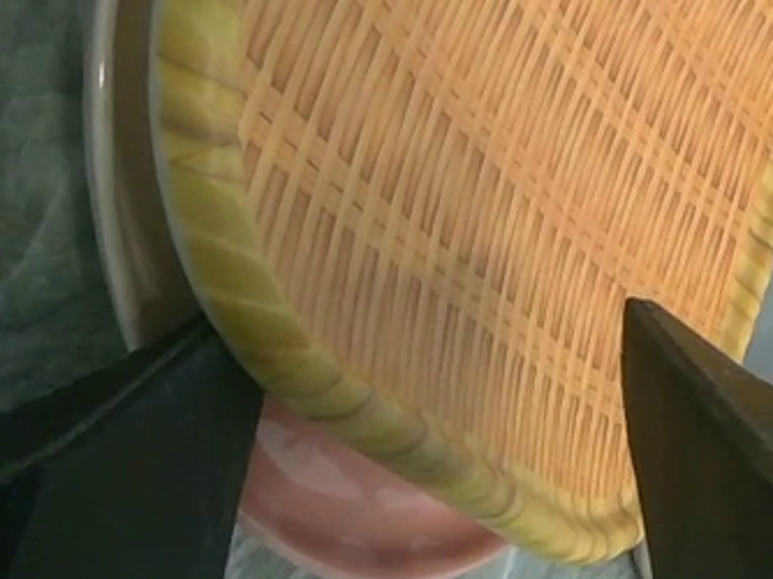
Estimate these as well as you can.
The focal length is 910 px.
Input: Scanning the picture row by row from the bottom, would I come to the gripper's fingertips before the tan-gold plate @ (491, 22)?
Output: Yes.
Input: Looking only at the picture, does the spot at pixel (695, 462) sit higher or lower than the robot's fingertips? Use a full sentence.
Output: The spot at pixel (695, 462) is lower in the picture.
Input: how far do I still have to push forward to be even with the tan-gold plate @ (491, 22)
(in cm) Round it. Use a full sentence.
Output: For the fingertips to be even with the tan-gold plate @ (491, 22), the arm must advance 6 centimeters.
